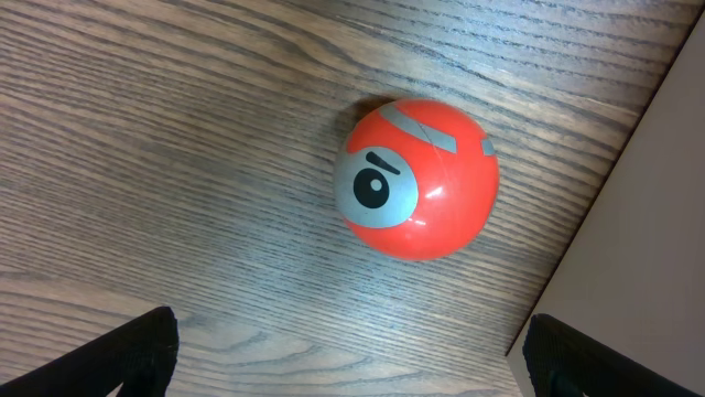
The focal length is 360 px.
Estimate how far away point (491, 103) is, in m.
0.151
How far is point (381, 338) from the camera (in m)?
0.199
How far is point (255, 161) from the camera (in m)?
0.163
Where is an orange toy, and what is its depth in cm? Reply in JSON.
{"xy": [416, 167], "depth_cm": 10.6}
